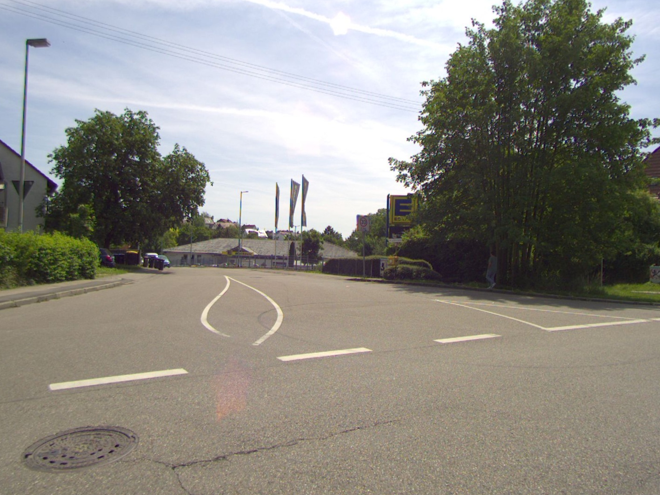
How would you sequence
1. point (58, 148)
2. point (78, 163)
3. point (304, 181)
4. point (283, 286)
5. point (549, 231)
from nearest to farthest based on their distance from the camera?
1. point (283, 286)
2. point (549, 231)
3. point (78, 163)
4. point (58, 148)
5. point (304, 181)

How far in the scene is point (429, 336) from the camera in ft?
27.2

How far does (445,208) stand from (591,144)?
8413 mm

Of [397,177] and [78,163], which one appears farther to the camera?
[78,163]

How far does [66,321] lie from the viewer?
27.9ft

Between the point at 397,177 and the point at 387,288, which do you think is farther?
the point at 397,177

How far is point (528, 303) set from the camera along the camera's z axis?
1453cm

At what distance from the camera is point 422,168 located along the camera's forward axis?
2344 centimetres

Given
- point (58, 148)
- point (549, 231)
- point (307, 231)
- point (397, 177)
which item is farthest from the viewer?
point (307, 231)

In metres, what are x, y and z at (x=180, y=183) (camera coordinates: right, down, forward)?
(-11.24, -4.65, 33.42)

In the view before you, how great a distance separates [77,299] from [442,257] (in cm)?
2530

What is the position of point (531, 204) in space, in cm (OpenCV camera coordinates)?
(993, -206, 2378)

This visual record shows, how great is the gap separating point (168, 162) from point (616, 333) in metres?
30.0

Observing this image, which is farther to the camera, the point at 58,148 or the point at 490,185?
the point at 58,148

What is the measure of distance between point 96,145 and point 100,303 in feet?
81.3

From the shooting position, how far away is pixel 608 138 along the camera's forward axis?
22346 mm

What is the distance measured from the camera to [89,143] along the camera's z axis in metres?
31.4

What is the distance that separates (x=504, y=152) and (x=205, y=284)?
17255 mm

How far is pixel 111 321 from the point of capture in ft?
28.3

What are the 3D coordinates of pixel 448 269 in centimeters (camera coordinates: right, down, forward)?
(814, 148, 3285)

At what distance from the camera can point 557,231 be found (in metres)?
24.6

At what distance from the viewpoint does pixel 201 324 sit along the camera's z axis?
8.49m

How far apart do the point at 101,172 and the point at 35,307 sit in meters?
26.5
